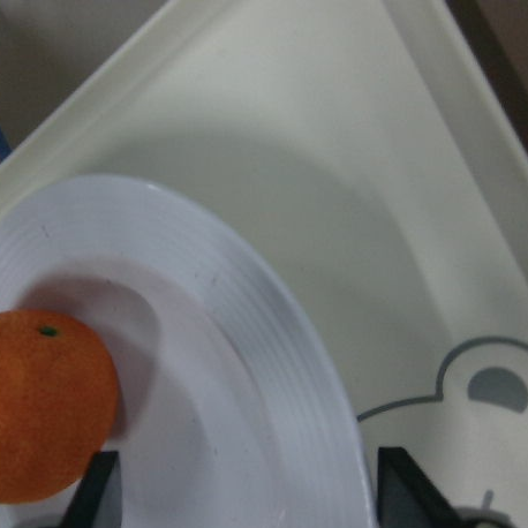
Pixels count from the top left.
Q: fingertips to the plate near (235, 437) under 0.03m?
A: No
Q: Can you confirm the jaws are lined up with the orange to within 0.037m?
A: No
